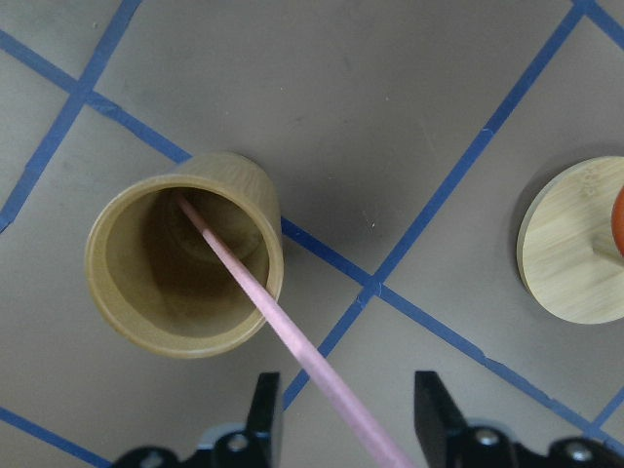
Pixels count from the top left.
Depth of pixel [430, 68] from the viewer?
Approx. 303 millimetres.
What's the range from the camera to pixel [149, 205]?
Approx. 245 millimetres.
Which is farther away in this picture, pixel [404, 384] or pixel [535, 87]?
Pixel [404, 384].
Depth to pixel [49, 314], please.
Approx. 324 millimetres.
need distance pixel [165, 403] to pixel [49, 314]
Approx. 108 millimetres.
